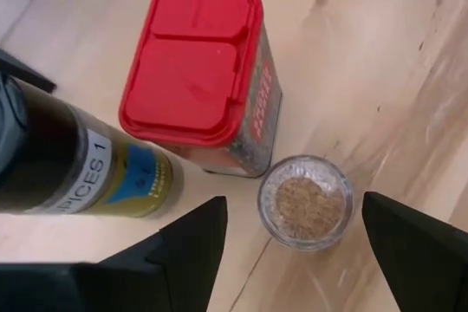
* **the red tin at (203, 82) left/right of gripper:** left
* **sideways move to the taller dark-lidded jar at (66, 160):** left: 3.1 in
